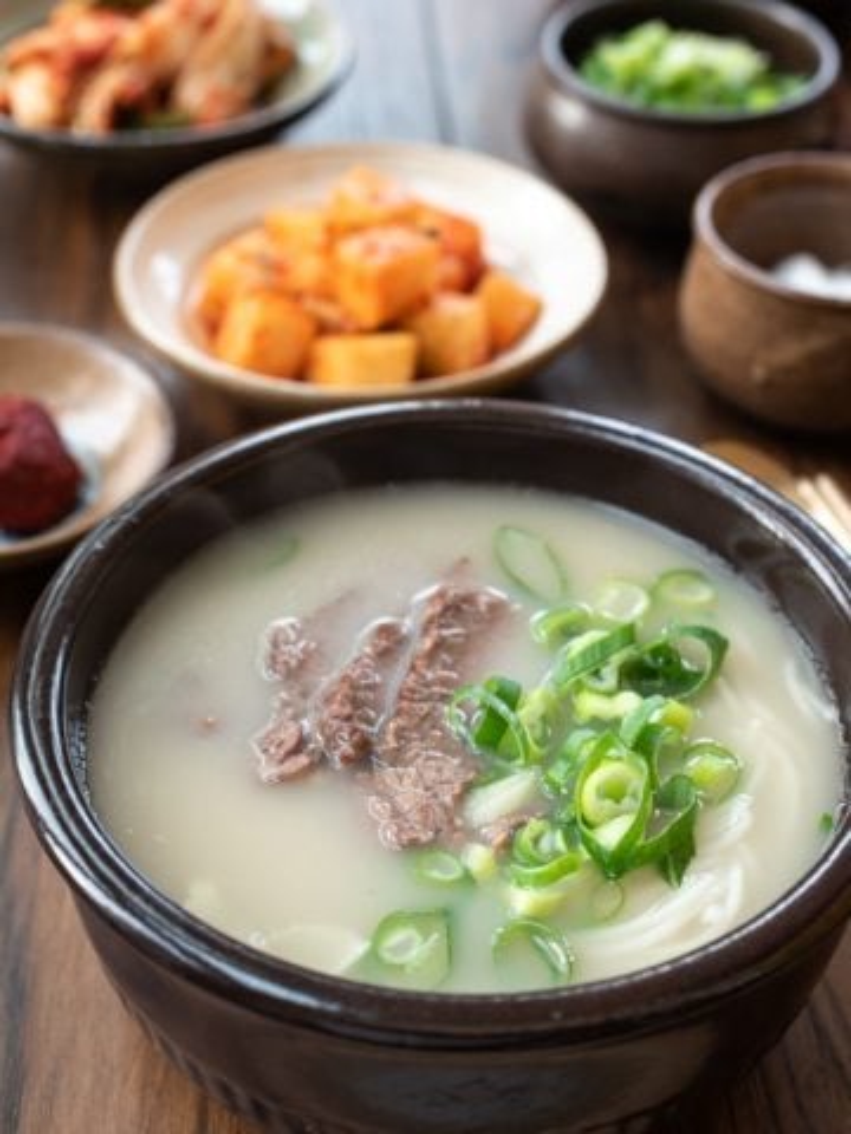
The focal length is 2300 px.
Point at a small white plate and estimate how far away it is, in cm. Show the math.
Pixel: (308, 178)
Endpoints: (114, 263), (601, 249)
Span in the image = sqrt((601 - 114)^2 + (263 - 249)^2) = 487 px
True span: about 14.1 cm
Depth = focal length * true span / span in the image = 2300 * 14.1 / 487 = 66.6 cm
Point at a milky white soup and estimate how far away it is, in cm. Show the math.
Pixel: (466, 846)
Endpoints: (91, 719), (835, 768)
Span in the image = sqrt((835 - 91)^2 + (768 - 719)^2) = 746 px
True span: about 15.4 cm
Depth = focal length * true span / span in the image = 2300 * 15.4 / 746 = 47.5 cm
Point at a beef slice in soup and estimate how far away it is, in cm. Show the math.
Pixel: (384, 709)
Endpoints: (273, 783), (469, 584)
Span in the image = sqrt((469 - 273)^2 + (783 - 584)^2) = 279 px
True span: about 5.9 cm
Depth = focal length * true span / span in the image = 2300 * 5.9 / 279 = 48.6 cm
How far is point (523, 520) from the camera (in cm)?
53.1
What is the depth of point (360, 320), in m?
0.610
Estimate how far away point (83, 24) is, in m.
0.739
